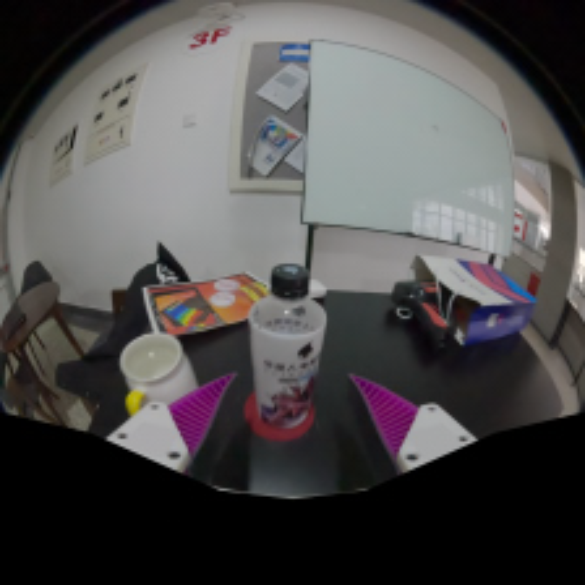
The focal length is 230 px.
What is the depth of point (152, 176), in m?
1.043
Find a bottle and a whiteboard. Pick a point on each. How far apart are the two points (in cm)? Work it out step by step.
Bottle: at (288, 327), depth ≈ 17.6 cm
Whiteboard: at (393, 144), depth ≈ 66.6 cm
Offset in the image plane ≈ 69.5 cm
Depth offset = 66.6 − 17.6 = 49.0 cm
Total distance = √(offset in the image plane² + depth offset²) = √(69.5² + 49.0²) = 85.0 cm
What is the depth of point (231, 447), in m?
0.210
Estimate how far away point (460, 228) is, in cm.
77.2
